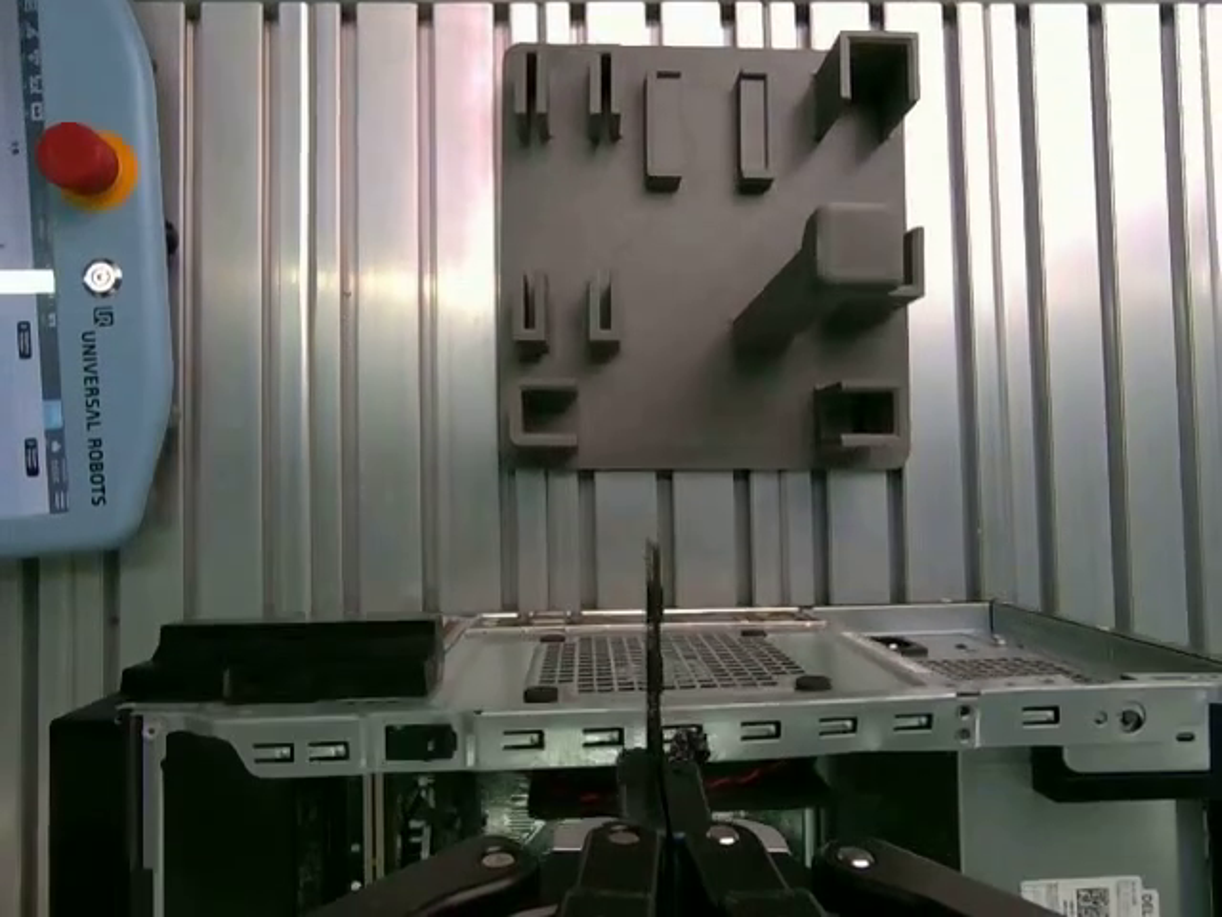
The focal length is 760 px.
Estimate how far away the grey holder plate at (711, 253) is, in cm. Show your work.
Actual span ≈ 20.1 cm
Edges: (501, 251), (921, 251)
Span in pixels = 921 − 501 = 420 px
Depth = focal length × actual span ÷ span in pixels = 760 × 20.1 ÷ 420 = 36.4 cm
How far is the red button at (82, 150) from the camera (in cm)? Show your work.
Actual span ≈ 2.7 cm
Edges: (64, 187), (92, 131)
Span in pixels = √((92 − 64)² + (187 − 131)²) = 63 px
Depth = focal length × actual span ÷ span in pixels = 760 × 2.7 ÷ 63 = 32.6 cm
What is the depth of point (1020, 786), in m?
0.228
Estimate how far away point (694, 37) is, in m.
0.391
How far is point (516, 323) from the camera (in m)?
0.354
